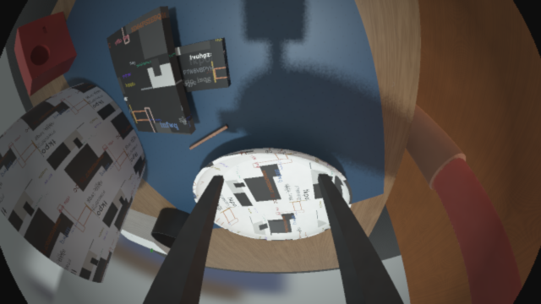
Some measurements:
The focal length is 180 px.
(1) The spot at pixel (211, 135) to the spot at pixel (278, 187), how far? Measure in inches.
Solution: 4.6
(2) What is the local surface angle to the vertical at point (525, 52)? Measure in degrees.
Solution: 0
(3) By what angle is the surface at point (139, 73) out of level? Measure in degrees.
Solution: 9
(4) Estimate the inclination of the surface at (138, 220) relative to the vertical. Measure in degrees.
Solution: 0
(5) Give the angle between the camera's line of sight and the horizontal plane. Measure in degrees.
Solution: 50
